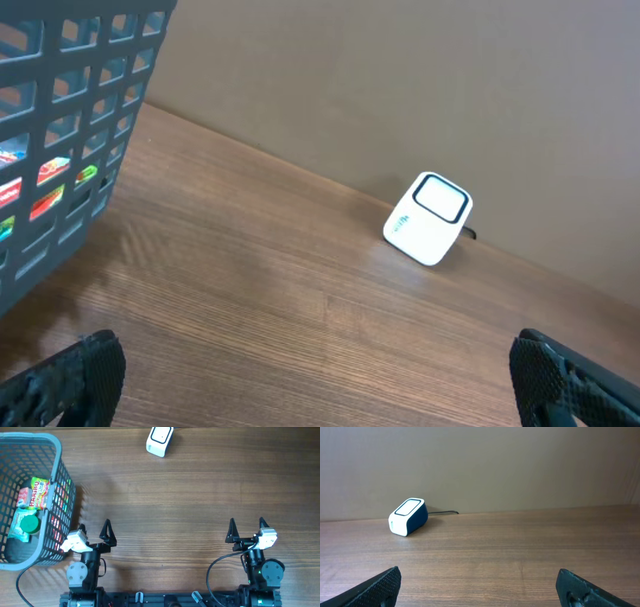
Q1. Tell me the distance from the camera to the point at [388, 535]. (Unit: centimeters)
A1. 53.7 cm

Q2. How far does the point at [453, 587] lie from the point of view of this shot in centimeters?
A2. 32.1 cm

Q3. Find the depth of the point at [546, 504]. (Unit: centimeters)
A3. 60.7 cm

Q4. Estimate, in the real 3D scene, the distance from the point at [330, 545] to the point at [538, 520]. (Unit: centimeters)
A4. 67.4 cm

